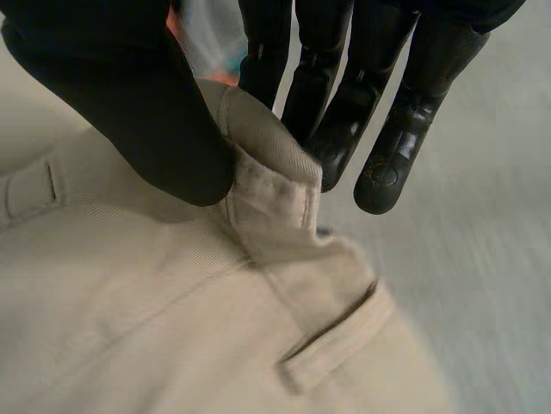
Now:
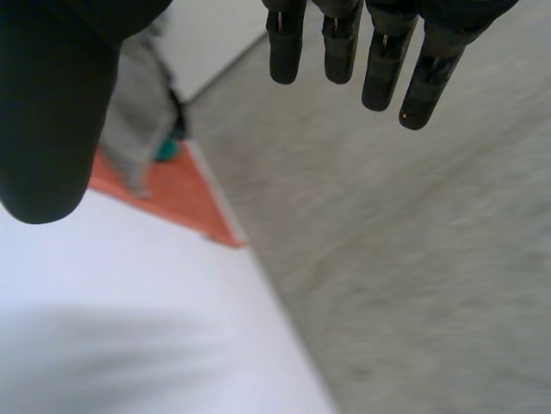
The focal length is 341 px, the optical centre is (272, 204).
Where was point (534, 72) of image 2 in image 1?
out of view
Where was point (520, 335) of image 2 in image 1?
[518, 384]
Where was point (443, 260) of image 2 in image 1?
[473, 281]
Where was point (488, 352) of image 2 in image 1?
[477, 384]
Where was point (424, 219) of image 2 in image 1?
[471, 234]
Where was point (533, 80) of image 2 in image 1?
out of view
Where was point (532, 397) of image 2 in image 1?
out of view
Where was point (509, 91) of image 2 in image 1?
out of view
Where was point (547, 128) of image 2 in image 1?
out of view
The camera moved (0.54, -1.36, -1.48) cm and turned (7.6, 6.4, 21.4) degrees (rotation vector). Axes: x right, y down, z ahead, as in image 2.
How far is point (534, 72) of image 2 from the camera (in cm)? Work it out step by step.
Same point in image 1: out of view, so can't triangulate
Depth by eye ~ 59.0 cm
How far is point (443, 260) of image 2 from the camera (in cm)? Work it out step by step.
Same point in image 1: (473, 281)
Lens distortion: small
Corrected for the turn = (473, 281) rotated by (-7.6, -6.4, -21.4) degrees = (451, 253)
Disparity in x = 451 - 443 = 8 px, too small to triangulate
Depth by eye ~ 56.7 cm
